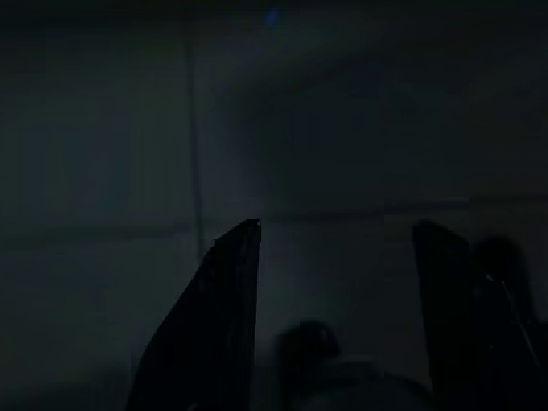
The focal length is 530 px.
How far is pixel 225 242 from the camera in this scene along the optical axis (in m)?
0.097

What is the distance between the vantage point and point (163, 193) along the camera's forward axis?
611mm

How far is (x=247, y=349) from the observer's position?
3.25 inches

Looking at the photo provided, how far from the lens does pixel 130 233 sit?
1.997ft

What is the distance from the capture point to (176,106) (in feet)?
2.027

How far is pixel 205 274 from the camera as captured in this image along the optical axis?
0.089 m

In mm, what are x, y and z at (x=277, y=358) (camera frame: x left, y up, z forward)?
(-5, -170, 600)

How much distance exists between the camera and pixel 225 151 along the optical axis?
0.618 m

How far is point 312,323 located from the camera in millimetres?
608

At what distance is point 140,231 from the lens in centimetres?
60.9
